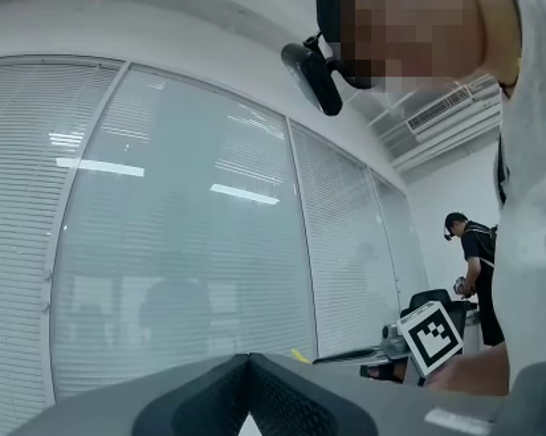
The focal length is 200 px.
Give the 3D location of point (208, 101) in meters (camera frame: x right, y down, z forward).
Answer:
(-0.355, -0.691, 1.081)

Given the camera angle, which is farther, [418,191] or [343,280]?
[418,191]

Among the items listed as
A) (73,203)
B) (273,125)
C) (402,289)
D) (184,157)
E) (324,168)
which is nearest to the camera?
(73,203)

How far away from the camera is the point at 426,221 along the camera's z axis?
246.5 centimetres

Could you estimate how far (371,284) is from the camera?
4.317ft

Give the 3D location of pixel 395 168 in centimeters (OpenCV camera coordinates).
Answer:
(176.1, -75.1, 272.0)

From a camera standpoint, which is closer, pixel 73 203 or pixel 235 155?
pixel 73 203

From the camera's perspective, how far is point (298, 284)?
928 millimetres

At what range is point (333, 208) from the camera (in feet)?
4.399

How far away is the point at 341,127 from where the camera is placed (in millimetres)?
2026

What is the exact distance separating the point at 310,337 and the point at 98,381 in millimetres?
881

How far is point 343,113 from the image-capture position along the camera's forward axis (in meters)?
2.291

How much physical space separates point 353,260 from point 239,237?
0.824 m

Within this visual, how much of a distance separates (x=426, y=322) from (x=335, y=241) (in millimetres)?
1055

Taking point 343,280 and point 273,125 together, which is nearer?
point 343,280

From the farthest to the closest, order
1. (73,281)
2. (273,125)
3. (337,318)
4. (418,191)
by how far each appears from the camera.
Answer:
(418,191)
(273,125)
(337,318)
(73,281)

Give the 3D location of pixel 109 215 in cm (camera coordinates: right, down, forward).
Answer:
(-56.7, -3.1, 57.5)

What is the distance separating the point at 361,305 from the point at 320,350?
47.0 cm

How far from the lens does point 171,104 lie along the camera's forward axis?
0.923 metres

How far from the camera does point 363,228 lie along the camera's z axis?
1510 millimetres

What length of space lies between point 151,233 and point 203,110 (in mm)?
755

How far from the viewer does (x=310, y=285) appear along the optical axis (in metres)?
0.964

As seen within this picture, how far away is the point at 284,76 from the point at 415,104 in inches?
77.70
